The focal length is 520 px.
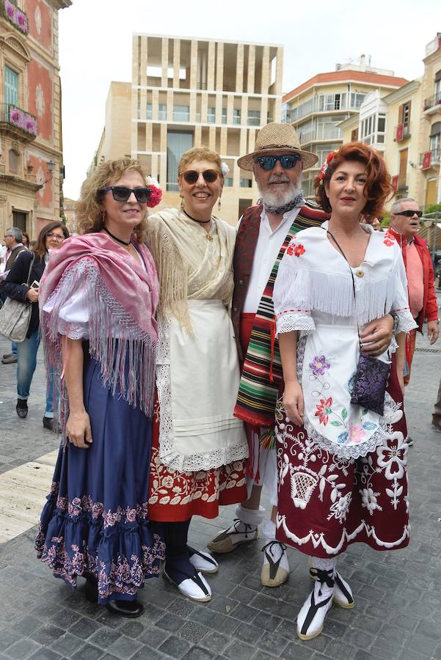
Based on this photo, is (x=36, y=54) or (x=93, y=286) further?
(x=36, y=54)

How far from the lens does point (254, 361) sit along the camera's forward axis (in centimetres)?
253

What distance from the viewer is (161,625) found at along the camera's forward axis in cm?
237

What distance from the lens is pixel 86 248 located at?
7.43ft

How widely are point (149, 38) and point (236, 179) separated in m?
14.9

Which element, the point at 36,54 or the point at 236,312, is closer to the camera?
the point at 236,312

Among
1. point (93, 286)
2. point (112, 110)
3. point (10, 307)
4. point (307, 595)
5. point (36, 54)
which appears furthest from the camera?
point (112, 110)

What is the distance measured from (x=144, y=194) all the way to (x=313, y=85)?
6013 centimetres

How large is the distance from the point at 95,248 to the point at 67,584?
1688mm

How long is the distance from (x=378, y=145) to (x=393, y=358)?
40099mm

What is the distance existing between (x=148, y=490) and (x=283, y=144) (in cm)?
184

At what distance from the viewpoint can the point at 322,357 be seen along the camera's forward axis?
87.6 inches

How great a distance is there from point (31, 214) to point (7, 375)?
787 inches

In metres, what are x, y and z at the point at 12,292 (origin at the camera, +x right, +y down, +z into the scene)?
(-2.06, -0.37, 5.19)

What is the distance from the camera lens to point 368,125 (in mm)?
40438

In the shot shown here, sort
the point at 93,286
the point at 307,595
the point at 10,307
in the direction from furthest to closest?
the point at 10,307
the point at 307,595
the point at 93,286

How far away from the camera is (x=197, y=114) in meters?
46.2

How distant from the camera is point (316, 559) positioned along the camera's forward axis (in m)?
2.43

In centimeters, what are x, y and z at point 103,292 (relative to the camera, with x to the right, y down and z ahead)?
(-51, -16, 227)

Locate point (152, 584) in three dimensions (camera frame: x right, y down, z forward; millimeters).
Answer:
(-348, 1310, 2699)

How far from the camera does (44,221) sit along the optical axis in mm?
26812

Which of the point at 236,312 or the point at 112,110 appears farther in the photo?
the point at 112,110

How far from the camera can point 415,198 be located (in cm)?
3366
